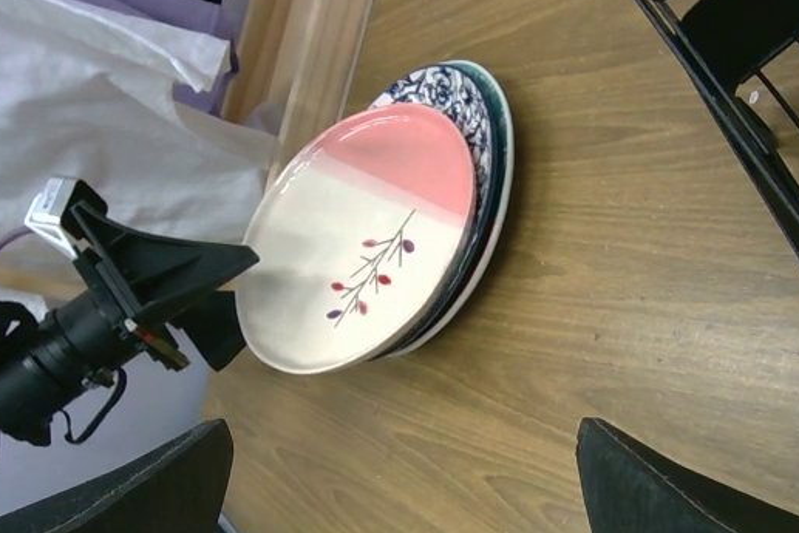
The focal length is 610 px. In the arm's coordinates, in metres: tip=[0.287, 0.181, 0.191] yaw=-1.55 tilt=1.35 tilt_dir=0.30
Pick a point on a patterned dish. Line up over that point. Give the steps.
Patterned dish: at (357, 234)
Where the gripper would land: (733, 486)
Offset right in the picture ≈ -0.212 m
Offset up in the picture ≈ 0.201 m
Picture right, in the arm's axes = (cos(yaw), sin(yaw)) = (cos(-1.55), sin(-1.55)) = (0.021, -1.000)
Picture up, in the arm's axes = (-sin(yaw), cos(yaw)) = (1.000, 0.021)
Move = offset right × picture right + offset up × picture up = -0.212 × (0.021, -1.000) + 0.201 × (1.000, 0.021) = (0.197, 0.216) m
Target = tip + move = (0.287, 0.181) + (0.197, 0.216) = (0.484, 0.397) m
Length of the move = √(0.197² + 0.216²) = 0.292 m
Lined up already (within 0.02 m)? 0.292 ≥ 0.02, so no
